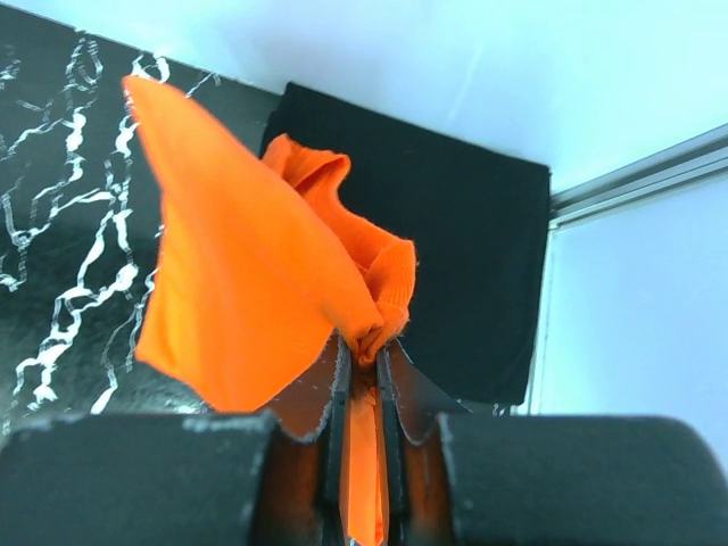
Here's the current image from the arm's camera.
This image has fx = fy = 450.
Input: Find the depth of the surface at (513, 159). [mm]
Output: about 430 mm
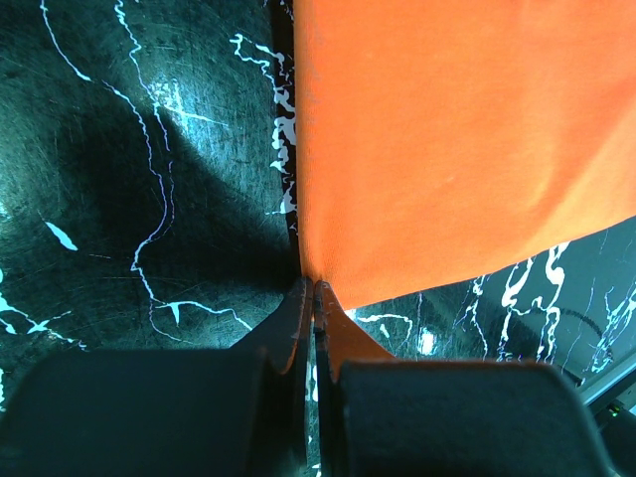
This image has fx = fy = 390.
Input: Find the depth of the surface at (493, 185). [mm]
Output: about 171 mm
